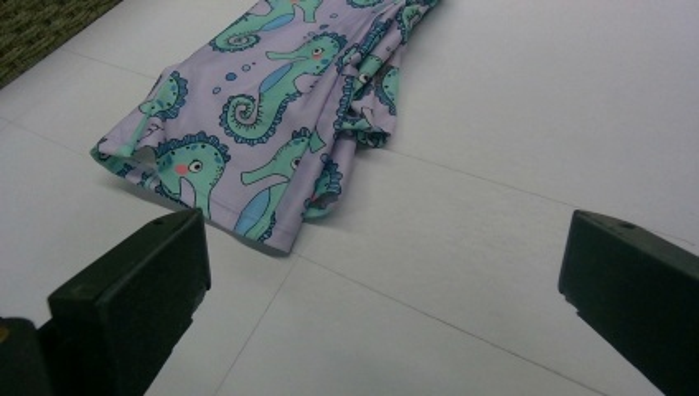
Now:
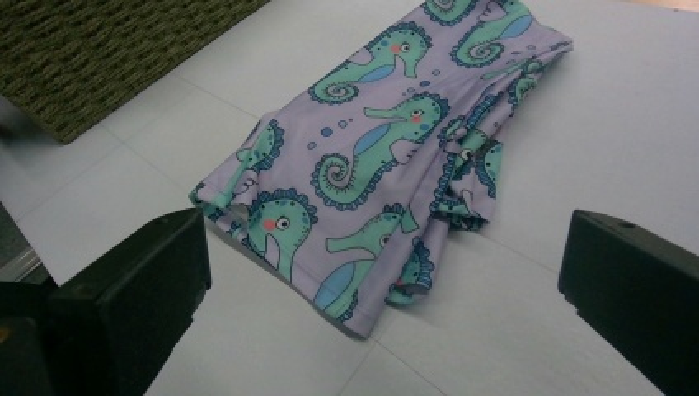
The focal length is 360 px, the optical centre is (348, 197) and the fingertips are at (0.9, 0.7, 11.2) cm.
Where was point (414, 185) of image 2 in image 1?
[318, 109]
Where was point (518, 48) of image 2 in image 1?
out of view
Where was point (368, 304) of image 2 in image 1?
[286, 221]
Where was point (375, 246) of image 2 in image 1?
[287, 170]
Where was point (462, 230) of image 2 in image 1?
[369, 148]
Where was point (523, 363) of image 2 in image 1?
[432, 247]
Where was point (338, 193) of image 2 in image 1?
[248, 130]
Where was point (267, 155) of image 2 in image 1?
[172, 105]
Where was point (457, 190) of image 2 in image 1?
[358, 108]
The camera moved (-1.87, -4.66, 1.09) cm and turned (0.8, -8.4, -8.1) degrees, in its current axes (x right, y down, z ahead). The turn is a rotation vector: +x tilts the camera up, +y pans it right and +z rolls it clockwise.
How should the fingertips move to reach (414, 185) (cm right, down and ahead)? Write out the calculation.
In image 1: (318, 109)
Lens distortion: small
Corrected for the turn = (318, 109) rotated by (-0.8, 8.4, 8.1) degrees = (383, 115)
Parallax in y = 115 - 185 = -70 px
Pixels from centre = 115 - 197 = -82 px
Depth = (focal length * move down - pixels from centre * move ahead) / parallax = (360 * (-4.66) - (-82) * 1.09) / (-70) = (-1677.6 - (-89.38)) / (-70) = -1588.22 / (-70) = 22.7 cm
Right of the camera = (x - centre x) * depth / focal length = (414 - 348) * 22.7 / 360 = 4.2 cm
Down from the camera = (y - centre y) * depth / focal length = (185 - 197) * 22.7 / 360 = -0.8 cm
Offset = (right, down, depth) - fingertips = (4.2, -0.8, 22.7) - (0.9, 0.7, 11.2) = (3.3, -1.5, 11.5) cm
Between the fingers? no
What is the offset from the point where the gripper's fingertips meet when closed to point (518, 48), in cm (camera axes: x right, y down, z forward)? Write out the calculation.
In image 1: out of view, so can't triangulate
Estimated depth ~ 28.9 cm
Right of the camera ~ 13.8 cm
Down from the camera ~ -12.1 cm
Offset = (right, down, depth) - fingertips = (13.8, -12.1, 28.9) - (0.9, 0.7, 11.2) = (12.9, -12.8, 17.7) cm
Between the fingers? no
